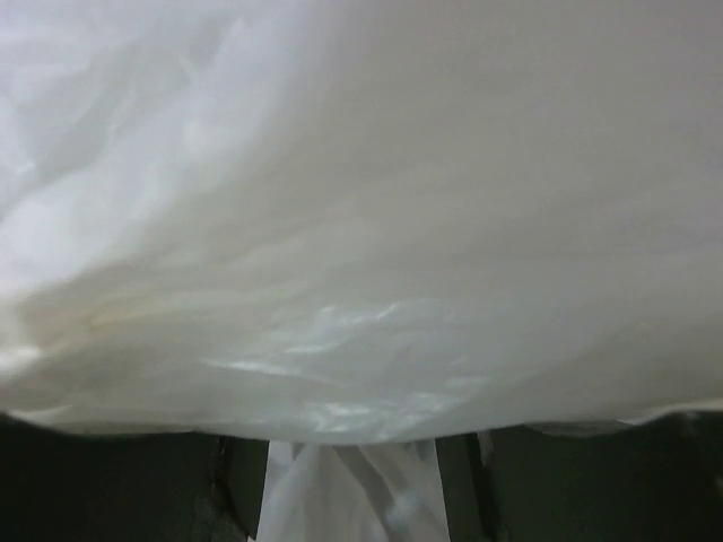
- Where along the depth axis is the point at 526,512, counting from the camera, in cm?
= 6.6
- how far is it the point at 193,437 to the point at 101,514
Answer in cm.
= 2.0
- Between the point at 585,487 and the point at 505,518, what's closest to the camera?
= point at 585,487
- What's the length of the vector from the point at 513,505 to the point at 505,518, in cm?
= 0.6
